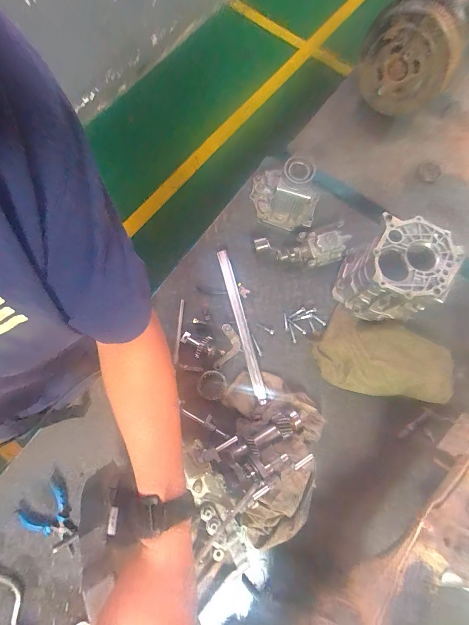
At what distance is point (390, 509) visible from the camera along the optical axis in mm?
625

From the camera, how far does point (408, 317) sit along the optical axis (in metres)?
0.670

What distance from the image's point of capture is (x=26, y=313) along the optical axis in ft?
0.774

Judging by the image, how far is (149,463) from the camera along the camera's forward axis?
0.302m

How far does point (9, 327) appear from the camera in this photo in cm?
23.6

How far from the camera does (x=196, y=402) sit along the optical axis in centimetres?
66.8

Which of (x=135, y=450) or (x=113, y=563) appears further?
(x=113, y=563)

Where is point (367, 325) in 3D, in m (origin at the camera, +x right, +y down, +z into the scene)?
(0.324, 0.030, 0.682)

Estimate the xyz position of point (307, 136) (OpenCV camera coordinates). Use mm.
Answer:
(227, -546, 865)

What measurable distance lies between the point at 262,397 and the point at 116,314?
0.450 m

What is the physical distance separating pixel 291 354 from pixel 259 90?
1563 millimetres

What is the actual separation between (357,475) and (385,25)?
103.4 cm

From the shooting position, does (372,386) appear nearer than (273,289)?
Yes

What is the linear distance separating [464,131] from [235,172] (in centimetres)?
89.3

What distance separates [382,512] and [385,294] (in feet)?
1.594

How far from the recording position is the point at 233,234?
0.777 meters

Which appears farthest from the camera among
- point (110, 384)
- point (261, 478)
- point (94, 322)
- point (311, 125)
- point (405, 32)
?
point (311, 125)

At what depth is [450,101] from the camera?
29.39 inches

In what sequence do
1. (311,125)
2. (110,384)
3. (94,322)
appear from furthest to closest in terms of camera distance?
(311,125) > (110,384) > (94,322)

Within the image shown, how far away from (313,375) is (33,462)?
0.659 meters

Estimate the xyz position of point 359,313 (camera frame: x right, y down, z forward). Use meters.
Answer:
(0.307, 0.002, 0.687)

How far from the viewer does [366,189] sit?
0.802 meters

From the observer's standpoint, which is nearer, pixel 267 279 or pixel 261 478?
pixel 261 478
